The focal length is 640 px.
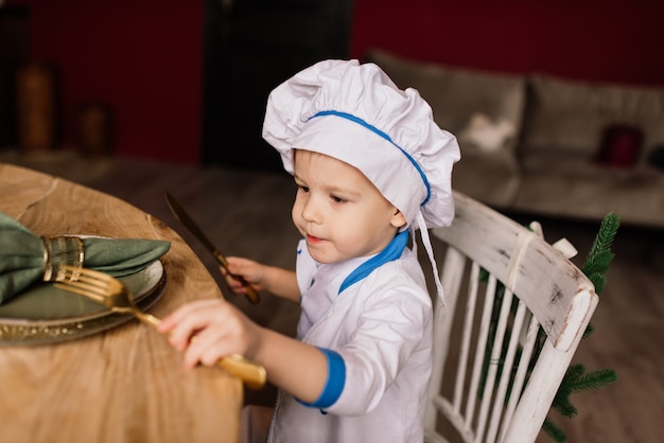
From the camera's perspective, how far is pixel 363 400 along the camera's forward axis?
2.25ft

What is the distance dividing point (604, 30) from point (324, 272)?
14.1ft

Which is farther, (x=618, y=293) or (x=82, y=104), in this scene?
(x=82, y=104)

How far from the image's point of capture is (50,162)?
14.9ft

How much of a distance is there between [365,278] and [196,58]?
165 inches

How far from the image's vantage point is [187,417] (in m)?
0.60

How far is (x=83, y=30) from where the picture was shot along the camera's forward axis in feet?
15.7

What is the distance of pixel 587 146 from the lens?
4262 millimetres

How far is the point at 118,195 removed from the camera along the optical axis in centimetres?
395

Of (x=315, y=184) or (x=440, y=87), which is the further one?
(x=440, y=87)

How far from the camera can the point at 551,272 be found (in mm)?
816

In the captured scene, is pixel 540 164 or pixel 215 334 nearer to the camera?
pixel 215 334

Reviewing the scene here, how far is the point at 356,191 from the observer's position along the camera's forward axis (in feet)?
2.88

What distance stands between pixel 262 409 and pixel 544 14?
4.25m

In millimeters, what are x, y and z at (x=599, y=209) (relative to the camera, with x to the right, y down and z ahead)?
(1569, -71, 3727)

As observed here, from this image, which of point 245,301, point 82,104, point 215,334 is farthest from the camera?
point 82,104

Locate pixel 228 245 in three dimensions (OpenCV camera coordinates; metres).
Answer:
(-0.54, 0.12, 3.33)

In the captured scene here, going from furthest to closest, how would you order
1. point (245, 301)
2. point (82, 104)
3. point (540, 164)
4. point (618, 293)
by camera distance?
point (82, 104) → point (540, 164) → point (618, 293) → point (245, 301)

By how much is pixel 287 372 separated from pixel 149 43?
4.57m

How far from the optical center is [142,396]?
62 cm

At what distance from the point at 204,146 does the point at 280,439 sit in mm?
4139

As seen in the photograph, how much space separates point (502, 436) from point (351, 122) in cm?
49

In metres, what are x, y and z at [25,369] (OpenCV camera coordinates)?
(-0.31, 0.15, 0.64)
